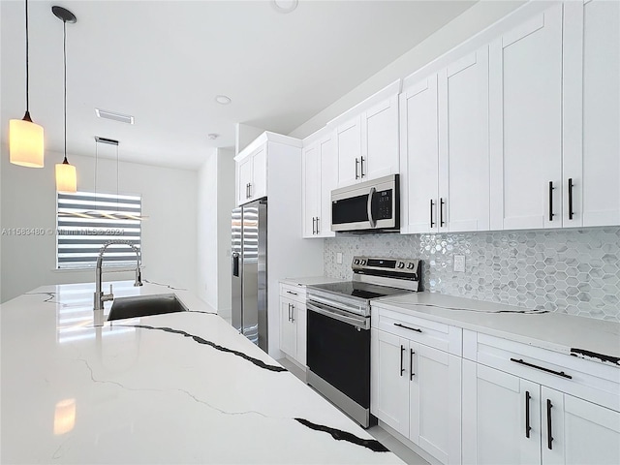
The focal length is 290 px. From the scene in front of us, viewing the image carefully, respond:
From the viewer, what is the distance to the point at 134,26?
220 cm

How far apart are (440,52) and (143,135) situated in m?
4.11

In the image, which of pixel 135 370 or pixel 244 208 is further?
pixel 244 208

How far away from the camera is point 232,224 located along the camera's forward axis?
3898 millimetres

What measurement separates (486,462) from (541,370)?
0.55m

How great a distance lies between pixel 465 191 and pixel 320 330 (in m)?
1.53

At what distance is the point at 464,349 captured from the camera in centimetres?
144

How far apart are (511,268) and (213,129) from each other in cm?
393

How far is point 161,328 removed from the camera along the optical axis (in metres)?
1.31

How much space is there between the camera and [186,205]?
20.9 feet

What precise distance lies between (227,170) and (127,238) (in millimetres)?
2604

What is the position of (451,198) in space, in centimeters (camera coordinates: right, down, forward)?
(89, -22, 183)

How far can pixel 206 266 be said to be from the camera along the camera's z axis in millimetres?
5695

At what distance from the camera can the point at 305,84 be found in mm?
3020

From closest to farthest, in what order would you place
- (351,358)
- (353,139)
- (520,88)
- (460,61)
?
1. (520,88)
2. (460,61)
3. (351,358)
4. (353,139)

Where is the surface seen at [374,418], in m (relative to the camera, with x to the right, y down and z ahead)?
(0.45, 1.29, 2.01)

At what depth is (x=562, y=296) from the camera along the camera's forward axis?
1.56 metres

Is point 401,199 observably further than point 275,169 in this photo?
No

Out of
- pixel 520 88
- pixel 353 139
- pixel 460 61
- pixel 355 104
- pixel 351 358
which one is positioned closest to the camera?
pixel 520 88

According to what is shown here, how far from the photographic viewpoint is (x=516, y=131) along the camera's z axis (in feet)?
5.00

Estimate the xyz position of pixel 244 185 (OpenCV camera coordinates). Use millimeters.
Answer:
(-850, -611, 3785)

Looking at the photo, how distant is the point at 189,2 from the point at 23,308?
223 cm

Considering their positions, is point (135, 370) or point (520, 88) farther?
point (520, 88)
